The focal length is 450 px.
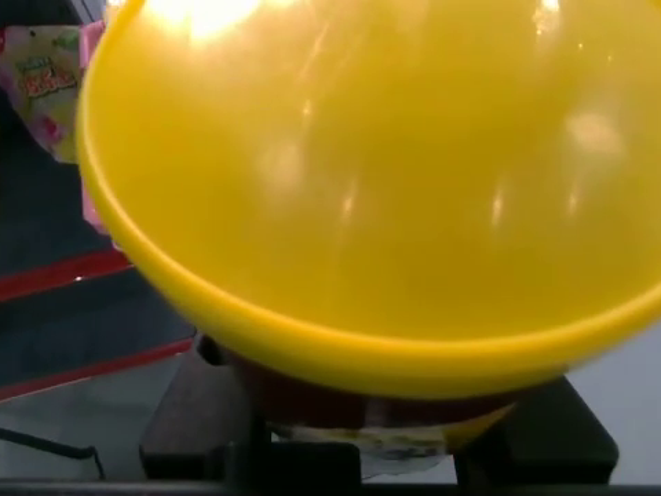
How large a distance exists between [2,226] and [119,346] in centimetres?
41.2

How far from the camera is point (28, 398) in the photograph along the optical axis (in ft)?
3.368

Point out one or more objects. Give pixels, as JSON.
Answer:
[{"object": "yellow lid", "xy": [412, 179]}]

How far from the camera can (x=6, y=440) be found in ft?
3.151

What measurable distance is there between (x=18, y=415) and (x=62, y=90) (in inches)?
31.21

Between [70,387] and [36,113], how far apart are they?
0.681 m

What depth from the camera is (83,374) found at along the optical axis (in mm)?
990

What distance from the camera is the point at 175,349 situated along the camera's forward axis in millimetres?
1021

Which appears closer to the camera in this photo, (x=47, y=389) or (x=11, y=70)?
(x=11, y=70)

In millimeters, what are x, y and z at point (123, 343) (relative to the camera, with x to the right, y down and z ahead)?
(-470, 217, 1003)

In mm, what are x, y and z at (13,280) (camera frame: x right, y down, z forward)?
(-478, 49, 660)

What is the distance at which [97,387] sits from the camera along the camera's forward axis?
105.1cm

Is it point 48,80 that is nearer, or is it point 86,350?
point 48,80

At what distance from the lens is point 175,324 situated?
3.359 ft

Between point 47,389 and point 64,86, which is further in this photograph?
point 47,389

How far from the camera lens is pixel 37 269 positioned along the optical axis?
0.660 m

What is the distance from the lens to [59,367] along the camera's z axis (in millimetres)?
978

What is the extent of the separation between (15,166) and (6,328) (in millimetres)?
476
